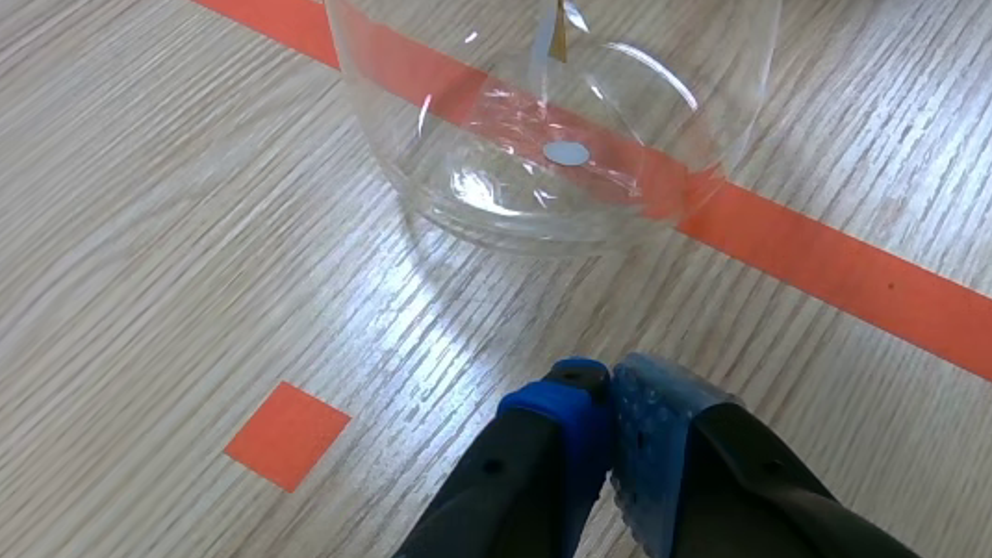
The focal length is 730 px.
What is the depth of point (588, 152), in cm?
18.9
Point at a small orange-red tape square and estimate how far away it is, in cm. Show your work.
Position in the image: (290, 432)
Edge pixels: (258, 471), (315, 398)
Size in the image = √((315 − 258)² + (471 − 398)²) = 93 px
Physical size ≈ 1.9 cm
Distance from the camera = focal length × physical size ÷ size in the image = 730 × 1.9 ÷ 93 = 14.9 cm
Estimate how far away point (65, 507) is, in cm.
15.4
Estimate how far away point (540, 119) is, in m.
0.196
